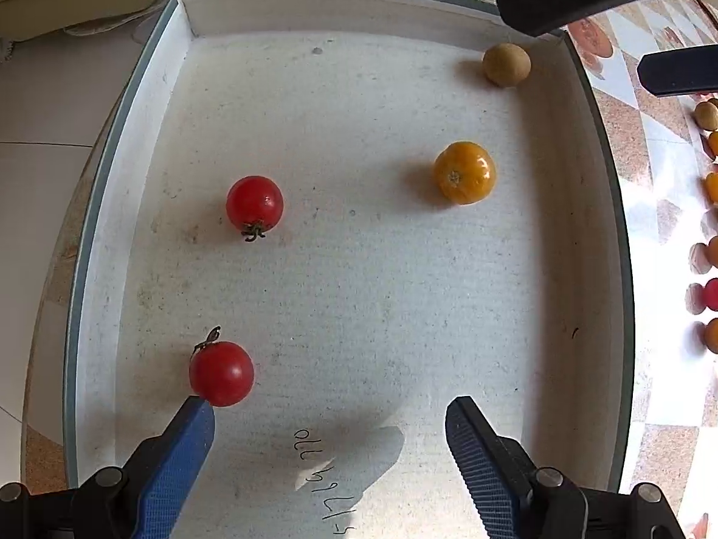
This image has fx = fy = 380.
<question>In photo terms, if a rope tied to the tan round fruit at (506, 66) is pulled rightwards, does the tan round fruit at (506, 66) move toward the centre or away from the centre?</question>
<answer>away from the centre</answer>
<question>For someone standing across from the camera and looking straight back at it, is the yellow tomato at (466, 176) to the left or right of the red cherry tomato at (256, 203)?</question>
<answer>left</answer>
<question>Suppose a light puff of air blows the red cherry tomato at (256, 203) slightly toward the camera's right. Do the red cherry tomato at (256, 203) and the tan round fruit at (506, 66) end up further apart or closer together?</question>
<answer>closer together</answer>
